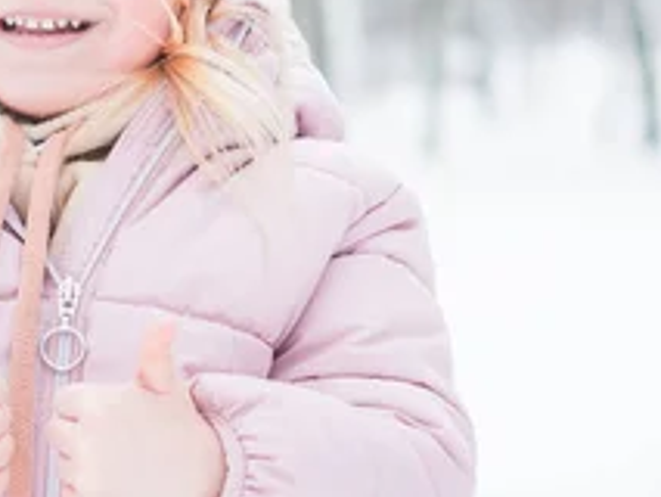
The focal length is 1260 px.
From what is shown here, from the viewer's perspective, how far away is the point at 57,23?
3.99 feet

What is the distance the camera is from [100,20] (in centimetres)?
122

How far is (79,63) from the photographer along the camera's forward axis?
123 centimetres

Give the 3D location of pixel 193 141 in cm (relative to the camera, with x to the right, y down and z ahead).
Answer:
(-13, -10, 123)

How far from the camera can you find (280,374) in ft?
4.14

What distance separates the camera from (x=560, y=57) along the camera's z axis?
1067 inches

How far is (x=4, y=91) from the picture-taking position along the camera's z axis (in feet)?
4.06

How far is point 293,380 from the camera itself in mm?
1243

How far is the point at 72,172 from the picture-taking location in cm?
127

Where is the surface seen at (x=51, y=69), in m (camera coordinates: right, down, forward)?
(-0.28, -0.18, 1.23)

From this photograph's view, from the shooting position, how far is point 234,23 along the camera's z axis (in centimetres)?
137
